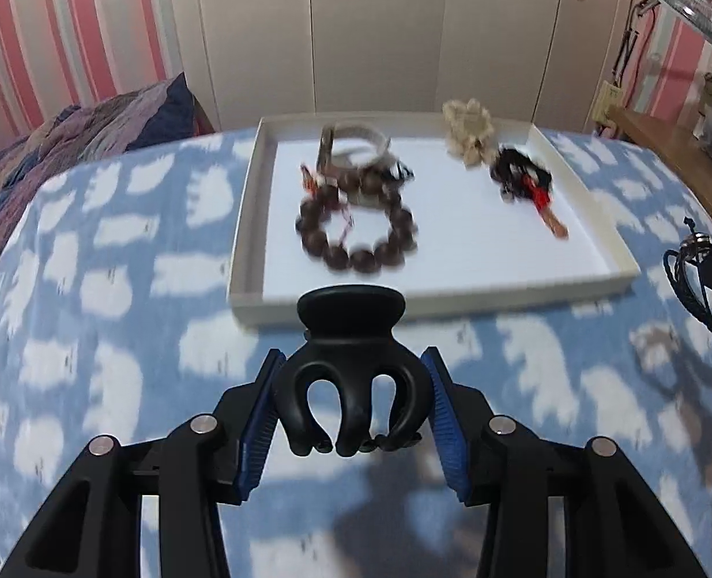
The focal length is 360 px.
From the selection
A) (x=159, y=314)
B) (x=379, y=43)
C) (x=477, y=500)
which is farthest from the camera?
(x=379, y=43)

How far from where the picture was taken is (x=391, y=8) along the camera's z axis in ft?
2.58

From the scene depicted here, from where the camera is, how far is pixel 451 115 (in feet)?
1.13

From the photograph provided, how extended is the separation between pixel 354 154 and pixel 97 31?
1.70 meters

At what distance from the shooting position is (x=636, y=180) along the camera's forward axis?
0.38 m

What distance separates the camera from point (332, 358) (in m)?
0.10

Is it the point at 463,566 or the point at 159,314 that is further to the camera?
the point at 159,314

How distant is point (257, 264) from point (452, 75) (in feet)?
3.48

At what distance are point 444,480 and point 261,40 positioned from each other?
1088 mm

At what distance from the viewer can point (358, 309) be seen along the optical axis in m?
0.10

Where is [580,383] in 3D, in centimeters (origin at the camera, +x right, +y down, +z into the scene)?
(16.3, 7.1, 21.6)

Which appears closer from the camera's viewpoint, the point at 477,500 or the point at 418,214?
the point at 477,500

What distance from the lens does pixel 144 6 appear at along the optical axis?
972 mm

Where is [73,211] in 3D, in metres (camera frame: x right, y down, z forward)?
(-0.319, -0.082, 0.301)

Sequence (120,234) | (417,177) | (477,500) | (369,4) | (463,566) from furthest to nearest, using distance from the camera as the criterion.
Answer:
(369,4), (417,177), (120,234), (463,566), (477,500)

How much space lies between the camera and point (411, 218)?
28.2 cm

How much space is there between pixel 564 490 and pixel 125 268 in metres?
0.32

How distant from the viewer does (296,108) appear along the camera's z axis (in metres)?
1.01

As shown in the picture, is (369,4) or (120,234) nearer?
(120,234)

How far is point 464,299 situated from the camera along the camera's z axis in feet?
0.75

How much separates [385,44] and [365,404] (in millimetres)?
1099

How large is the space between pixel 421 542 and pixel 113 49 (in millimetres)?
1949

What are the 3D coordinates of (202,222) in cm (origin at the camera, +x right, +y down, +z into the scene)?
(-13.8, -5.9, 29.4)
